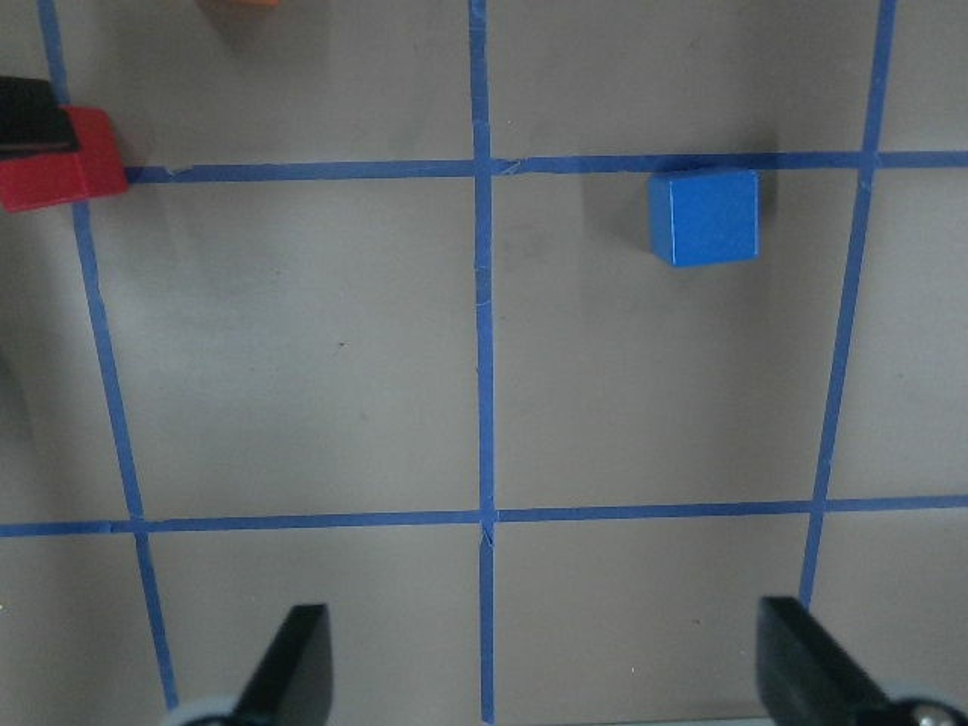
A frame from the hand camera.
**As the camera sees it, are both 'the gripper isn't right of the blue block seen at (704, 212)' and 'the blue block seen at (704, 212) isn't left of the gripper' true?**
yes

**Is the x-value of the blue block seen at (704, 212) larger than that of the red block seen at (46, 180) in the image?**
yes

